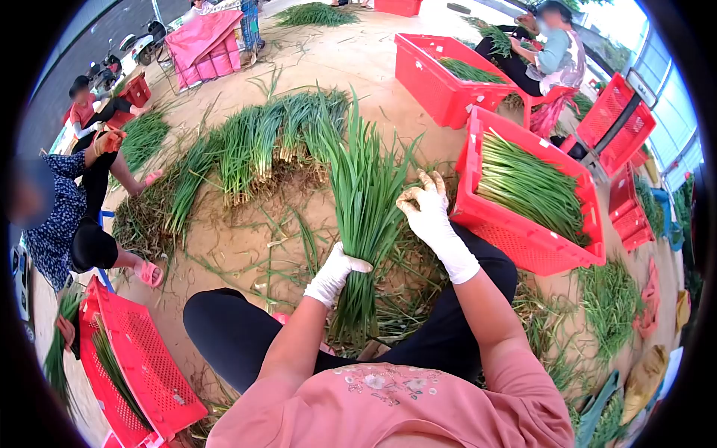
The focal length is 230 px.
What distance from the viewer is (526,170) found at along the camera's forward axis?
1.955ft

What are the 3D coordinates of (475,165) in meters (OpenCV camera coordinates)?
(0.308, -0.152, 0.543)

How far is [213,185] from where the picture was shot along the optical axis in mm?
818

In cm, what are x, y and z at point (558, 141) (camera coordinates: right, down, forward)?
(130.6, -53.6, 101.1)

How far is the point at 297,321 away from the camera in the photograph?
368mm

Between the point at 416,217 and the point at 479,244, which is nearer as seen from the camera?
the point at 416,217

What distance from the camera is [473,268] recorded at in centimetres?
33.4

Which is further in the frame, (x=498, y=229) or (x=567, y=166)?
(x=567, y=166)

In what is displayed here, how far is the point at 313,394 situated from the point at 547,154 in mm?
1016

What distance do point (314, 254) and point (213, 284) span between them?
0.40 m

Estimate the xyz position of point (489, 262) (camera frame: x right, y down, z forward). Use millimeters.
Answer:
(270, 83, 417)

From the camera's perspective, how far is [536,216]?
1.832 feet

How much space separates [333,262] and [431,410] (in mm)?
313

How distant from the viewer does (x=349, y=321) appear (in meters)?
0.48

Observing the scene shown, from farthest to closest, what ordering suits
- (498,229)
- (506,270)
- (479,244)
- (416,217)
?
(498,229)
(479,244)
(506,270)
(416,217)

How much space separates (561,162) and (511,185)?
0.42 metres

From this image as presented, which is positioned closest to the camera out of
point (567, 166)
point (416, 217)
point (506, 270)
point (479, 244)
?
point (416, 217)

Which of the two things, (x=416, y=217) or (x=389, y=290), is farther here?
(x=389, y=290)

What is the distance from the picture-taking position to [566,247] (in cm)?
46.8

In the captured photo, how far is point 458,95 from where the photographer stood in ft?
2.66

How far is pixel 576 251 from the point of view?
467mm

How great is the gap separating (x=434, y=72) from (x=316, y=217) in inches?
32.21

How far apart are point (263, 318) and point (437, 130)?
107.4cm
